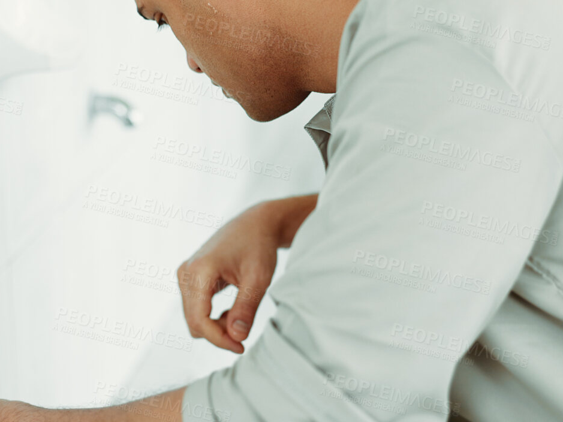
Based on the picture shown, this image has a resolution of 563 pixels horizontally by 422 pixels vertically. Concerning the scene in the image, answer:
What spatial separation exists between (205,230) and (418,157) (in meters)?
1.41

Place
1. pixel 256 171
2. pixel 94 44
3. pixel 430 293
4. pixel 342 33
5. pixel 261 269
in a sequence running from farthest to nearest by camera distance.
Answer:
pixel 256 171
pixel 94 44
pixel 261 269
pixel 342 33
pixel 430 293

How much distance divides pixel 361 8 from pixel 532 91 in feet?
0.46

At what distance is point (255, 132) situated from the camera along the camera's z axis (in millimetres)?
2331

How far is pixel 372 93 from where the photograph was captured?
63 centimetres

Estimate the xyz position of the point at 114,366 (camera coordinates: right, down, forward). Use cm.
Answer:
(-28, 26, 153)

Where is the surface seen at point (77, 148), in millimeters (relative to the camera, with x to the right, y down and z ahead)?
(-284, -87, 1258)

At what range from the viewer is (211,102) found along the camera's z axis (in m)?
1.90

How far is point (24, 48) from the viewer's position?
0.99 meters

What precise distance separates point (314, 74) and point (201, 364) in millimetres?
941

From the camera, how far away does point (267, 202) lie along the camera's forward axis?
107 centimetres

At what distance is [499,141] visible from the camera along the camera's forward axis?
0.59 metres

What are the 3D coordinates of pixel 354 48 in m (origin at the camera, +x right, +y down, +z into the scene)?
(0.05, -0.12, 0.66)

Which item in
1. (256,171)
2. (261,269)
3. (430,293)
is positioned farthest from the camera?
(256,171)

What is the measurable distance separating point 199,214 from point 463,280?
54.0 inches

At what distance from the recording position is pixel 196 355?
172cm

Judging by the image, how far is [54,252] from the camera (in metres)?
1.23

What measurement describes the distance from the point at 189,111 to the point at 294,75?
0.90 meters

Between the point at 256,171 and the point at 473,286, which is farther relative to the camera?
the point at 256,171

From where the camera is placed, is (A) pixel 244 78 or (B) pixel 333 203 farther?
(A) pixel 244 78

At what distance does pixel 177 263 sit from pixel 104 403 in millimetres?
403

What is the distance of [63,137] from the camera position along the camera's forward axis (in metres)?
1.21
